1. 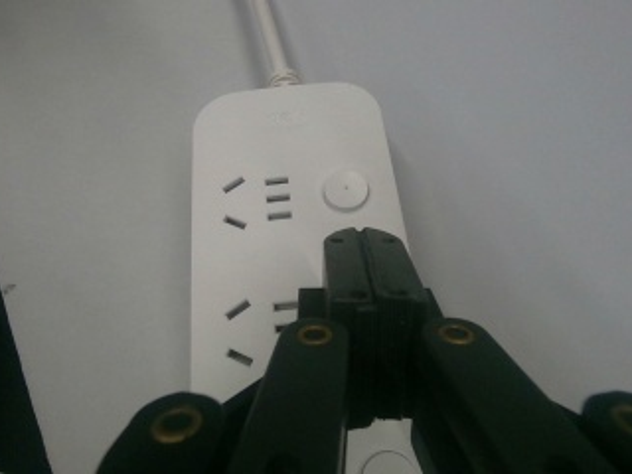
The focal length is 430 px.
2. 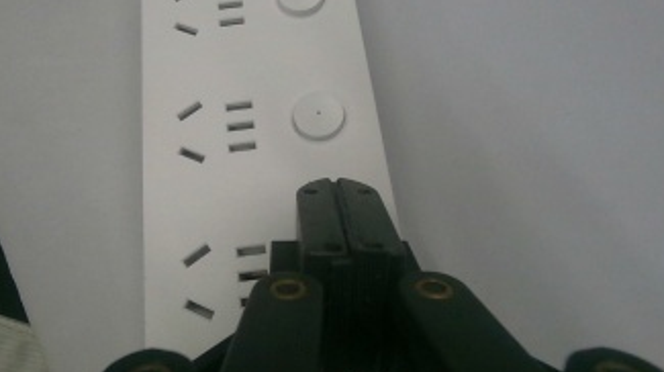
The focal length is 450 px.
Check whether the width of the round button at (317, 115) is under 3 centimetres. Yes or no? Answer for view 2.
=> Yes
